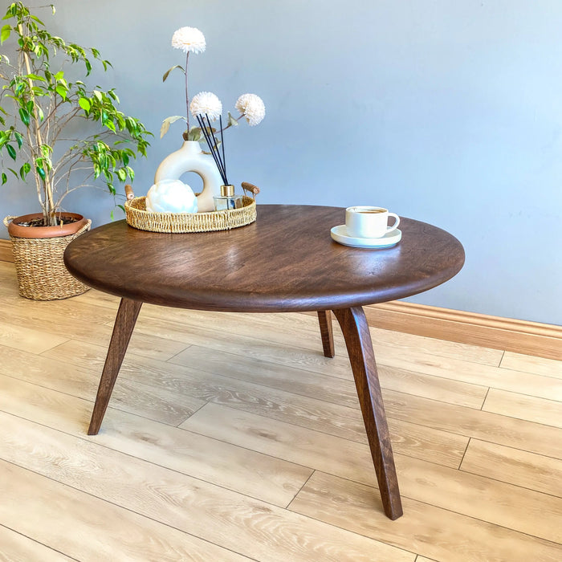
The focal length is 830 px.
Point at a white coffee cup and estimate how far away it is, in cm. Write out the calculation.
Position in the image: (369, 221)
Endpoints: (345, 221), (399, 222)
Apparent size = √((399 - 345)² + (222 - 221)²) = 54 px
True size ≈ 10.9 cm
Depth = focal length · true size / apparent size = 830 · 10.9 / 54 = 167.5 cm
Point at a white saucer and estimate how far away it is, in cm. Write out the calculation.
Position in the image: (365, 242)
Endpoints: (330, 234), (399, 241)
Apparent size = √((399 - 330)² + (241 - 234)²) = 69 px
True size ≈ 14.0 cm
Depth = focal length · true size / apparent size = 830 · 14.0 / 69 = 168.4 cm
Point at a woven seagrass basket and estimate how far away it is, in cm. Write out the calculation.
Position in the image: (188, 217)
Endpoints: (127, 217), (255, 217)
Apparent size = 255 - 127 = 128 px
True size ≈ 28.1 cm
Depth = focal length · true size / apparent size = 830 · 28.1 / 128 = 182.2 cm
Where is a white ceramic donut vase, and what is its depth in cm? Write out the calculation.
Position in the image: (196, 165)
Endpoints: (172, 152), (219, 194)
Apparent size = √((219 - 172)² + (194 - 152)²) = 63 px
True size ≈ 14.9 cm
Depth = focal length · true size / apparent size = 830 · 14.9 / 63 = 196.3 cm
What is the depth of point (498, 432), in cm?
189.7
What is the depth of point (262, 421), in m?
1.947
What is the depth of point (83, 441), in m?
1.865
